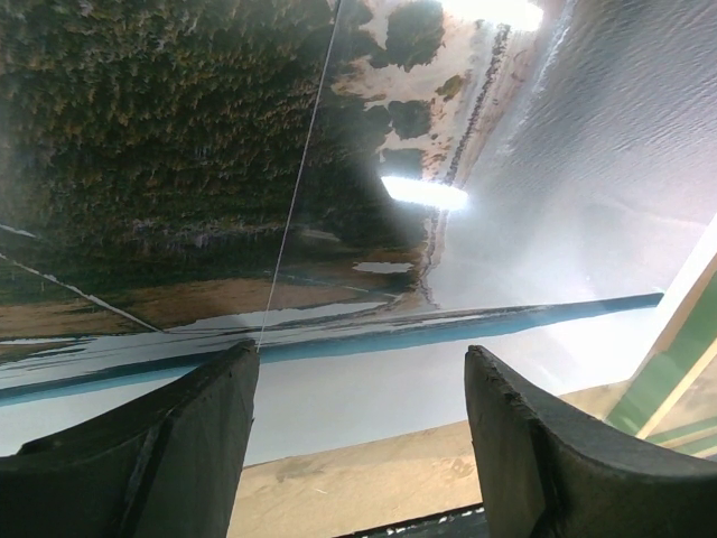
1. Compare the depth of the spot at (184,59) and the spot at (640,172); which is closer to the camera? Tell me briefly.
Looks like the spot at (184,59).
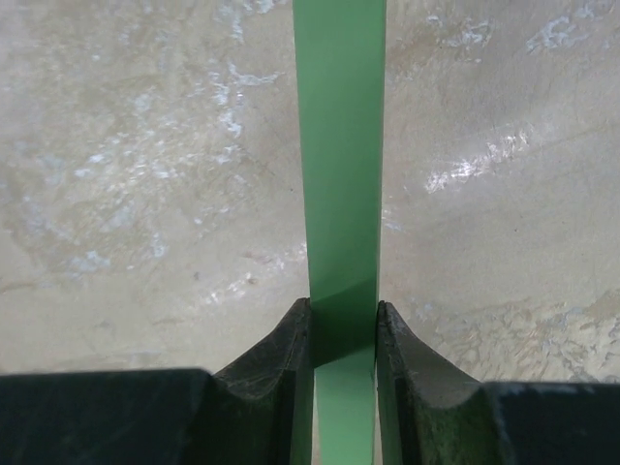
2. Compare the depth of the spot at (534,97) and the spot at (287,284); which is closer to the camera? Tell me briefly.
Looks like the spot at (534,97).
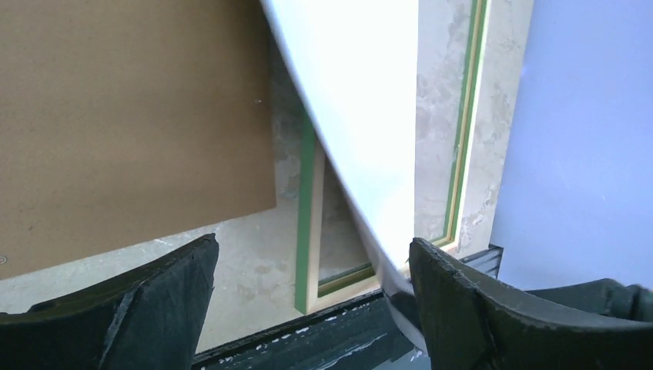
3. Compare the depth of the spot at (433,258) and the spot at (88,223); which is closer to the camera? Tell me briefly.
Looks like the spot at (433,258).
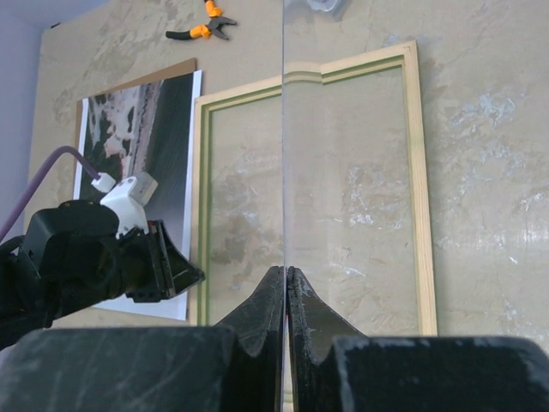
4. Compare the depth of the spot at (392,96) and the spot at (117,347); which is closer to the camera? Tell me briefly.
Looks like the spot at (117,347).
